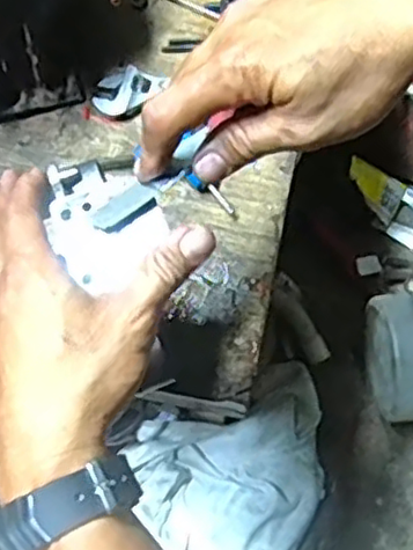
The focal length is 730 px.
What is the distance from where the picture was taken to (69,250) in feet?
1.27

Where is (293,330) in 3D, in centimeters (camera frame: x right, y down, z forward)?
(9.4, 6.2, 79.4)

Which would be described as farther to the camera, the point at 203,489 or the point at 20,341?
the point at 203,489

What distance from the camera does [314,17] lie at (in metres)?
0.33

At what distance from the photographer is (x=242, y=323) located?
491mm

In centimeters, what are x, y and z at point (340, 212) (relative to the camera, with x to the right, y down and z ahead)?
(15.5, -7.0, 85.2)

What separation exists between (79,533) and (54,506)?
1.5cm

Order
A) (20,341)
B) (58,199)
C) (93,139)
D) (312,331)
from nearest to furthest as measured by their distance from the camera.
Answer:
(20,341) → (58,199) → (93,139) → (312,331)

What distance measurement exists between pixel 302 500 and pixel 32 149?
441 millimetres

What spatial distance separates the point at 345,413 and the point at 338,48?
1.741 ft

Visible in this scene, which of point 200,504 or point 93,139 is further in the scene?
point 200,504

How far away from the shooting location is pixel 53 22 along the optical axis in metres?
0.54

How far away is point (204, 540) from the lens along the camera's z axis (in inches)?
28.25

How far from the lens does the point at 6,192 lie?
398mm

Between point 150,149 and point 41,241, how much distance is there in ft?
0.23

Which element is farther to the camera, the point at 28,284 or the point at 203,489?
the point at 203,489

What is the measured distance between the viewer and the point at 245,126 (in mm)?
355

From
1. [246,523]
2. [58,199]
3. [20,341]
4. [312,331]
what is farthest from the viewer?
[312,331]

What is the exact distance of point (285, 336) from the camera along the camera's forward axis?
794 millimetres

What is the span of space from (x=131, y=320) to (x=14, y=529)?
0.340ft

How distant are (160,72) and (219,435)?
371 millimetres

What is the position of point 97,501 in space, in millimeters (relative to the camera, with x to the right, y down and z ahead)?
(-44, 92, 290)

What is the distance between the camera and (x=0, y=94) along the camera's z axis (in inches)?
21.41
